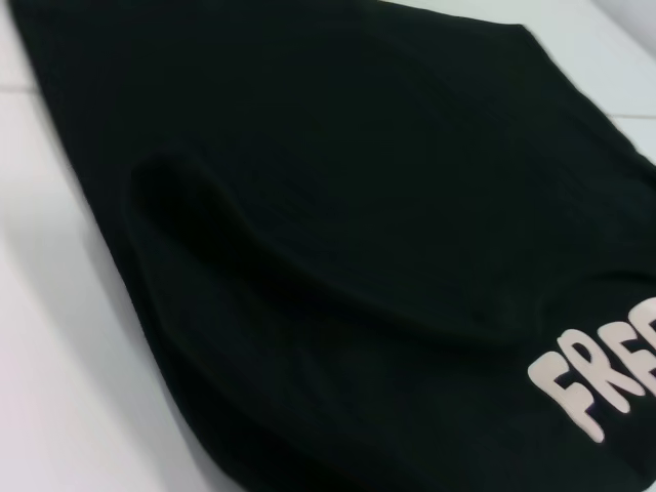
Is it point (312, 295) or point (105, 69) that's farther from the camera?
point (105, 69)
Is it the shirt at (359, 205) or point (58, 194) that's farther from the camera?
the shirt at (359, 205)
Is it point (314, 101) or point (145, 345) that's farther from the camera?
point (314, 101)
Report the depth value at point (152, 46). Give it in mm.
372 millimeters
